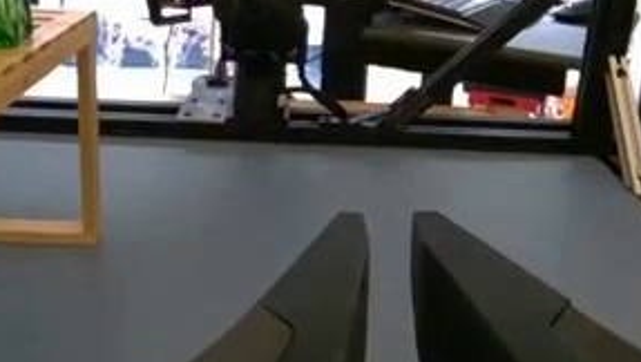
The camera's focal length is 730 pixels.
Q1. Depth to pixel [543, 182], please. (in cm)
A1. 70.3 centimetres

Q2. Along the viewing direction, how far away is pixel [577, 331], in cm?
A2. 7.0 centimetres

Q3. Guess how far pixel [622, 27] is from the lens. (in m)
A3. 0.730 metres

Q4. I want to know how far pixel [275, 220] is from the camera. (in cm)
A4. 58.0 centimetres

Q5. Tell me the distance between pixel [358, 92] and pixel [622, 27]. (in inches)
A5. 18.6 inches

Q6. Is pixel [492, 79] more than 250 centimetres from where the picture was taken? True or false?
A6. false

